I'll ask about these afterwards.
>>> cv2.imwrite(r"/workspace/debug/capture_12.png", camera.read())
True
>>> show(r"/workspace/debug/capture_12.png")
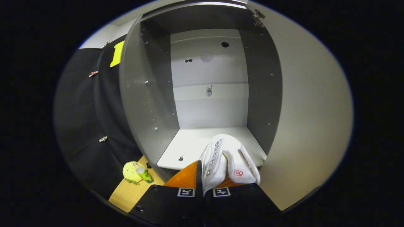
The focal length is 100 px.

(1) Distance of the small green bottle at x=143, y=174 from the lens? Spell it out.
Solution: Three hundred seventy-eight millimetres.
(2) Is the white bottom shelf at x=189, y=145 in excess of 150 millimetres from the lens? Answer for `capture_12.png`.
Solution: Yes.
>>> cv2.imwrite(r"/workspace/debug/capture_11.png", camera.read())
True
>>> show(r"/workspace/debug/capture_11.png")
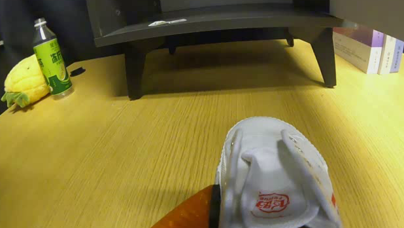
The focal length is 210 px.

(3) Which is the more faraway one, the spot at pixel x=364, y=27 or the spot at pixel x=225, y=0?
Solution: The spot at pixel x=225, y=0.
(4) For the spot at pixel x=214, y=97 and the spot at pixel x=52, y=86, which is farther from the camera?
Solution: The spot at pixel x=52, y=86.
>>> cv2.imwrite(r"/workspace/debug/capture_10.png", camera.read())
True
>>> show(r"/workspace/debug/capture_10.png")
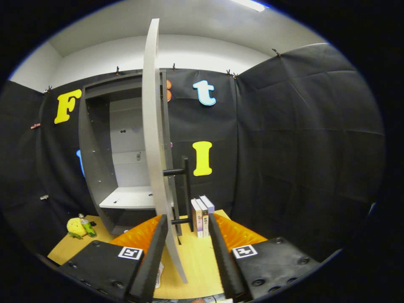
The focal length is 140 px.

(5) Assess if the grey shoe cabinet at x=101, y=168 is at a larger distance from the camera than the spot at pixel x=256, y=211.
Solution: No.
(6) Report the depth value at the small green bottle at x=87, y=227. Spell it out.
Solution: Four hundred forty-four millimetres.
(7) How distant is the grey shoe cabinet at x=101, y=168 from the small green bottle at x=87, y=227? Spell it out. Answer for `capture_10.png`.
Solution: Four hundred twenty-four millimetres.
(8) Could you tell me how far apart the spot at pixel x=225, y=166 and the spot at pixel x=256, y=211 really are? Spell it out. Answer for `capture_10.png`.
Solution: Five hundred twenty millimetres.
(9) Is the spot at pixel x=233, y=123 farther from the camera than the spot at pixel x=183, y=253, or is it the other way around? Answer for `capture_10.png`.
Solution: The spot at pixel x=233, y=123.
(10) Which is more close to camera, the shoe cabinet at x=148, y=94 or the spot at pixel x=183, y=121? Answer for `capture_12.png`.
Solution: The shoe cabinet at x=148, y=94.
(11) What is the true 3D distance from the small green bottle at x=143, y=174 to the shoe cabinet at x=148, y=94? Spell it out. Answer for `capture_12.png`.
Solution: Four hundred forty-two millimetres.
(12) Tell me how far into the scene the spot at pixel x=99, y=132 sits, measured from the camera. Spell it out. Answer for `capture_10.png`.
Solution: Five hundred forty-nine millimetres.
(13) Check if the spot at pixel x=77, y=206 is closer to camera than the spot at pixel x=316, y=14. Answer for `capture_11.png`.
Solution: Yes.
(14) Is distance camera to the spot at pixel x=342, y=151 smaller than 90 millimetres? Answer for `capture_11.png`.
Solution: No.
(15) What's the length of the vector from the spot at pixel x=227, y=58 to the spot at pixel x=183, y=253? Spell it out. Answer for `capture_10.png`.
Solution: One thousand eight hundred twenty-four millimetres.
